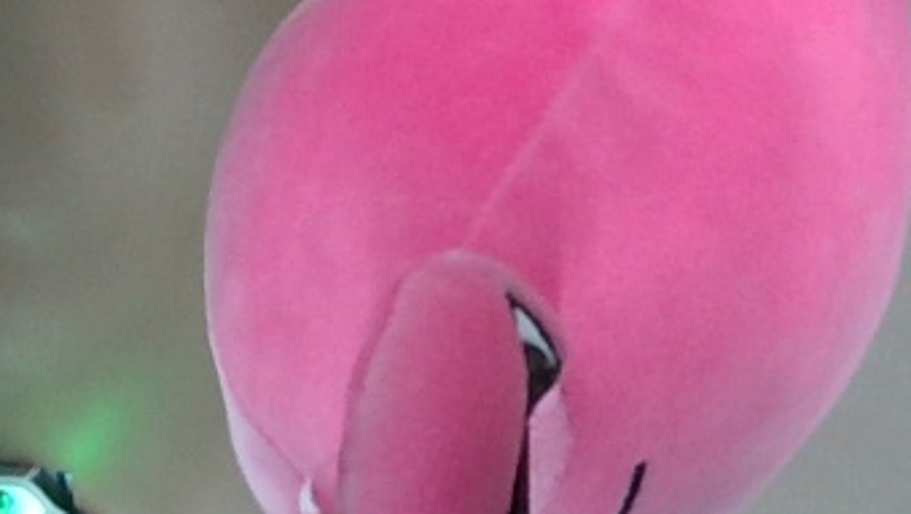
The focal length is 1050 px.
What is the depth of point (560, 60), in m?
0.17
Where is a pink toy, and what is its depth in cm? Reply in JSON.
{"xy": [597, 95], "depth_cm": 17.0}
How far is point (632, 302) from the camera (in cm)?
16.2
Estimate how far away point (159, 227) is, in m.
0.68
